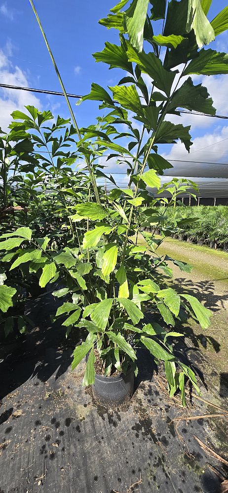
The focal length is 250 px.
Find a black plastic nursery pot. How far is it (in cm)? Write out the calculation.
Location: (113, 388)
Endpoints: (93, 396), (133, 381)
Apparent size = √((133 − 93)² + (396 − 381)²) = 43 px
Real size ≈ 28.9 cm
Depth = focal length × real size / apparent size = 250 × 28.9 / 43 = 168.0 cm
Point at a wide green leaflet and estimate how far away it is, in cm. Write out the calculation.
Location: (152, 68)
Endpoints: (127, 45), (171, 86)
Apparent size = √((171 − 127)² + (86 − 45)²) = 60 px
Real size ≈ 22.4 cm
Depth = focal length × real size / apparent size = 250 × 22.4 / 60 = 93.3 cm
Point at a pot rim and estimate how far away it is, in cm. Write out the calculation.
Location: (114, 378)
Endpoints: (95, 377), (133, 371)
Apparent size = √((133 − 95)² + (377 − 371)²) = 38 px
Real size ≈ 25.1 cm
Depth = focal length × real size / apparent size = 250 × 25.1 / 38 = 165.1 cm
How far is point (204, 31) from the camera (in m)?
0.792
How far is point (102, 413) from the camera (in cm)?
172.3
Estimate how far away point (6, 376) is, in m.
2.018
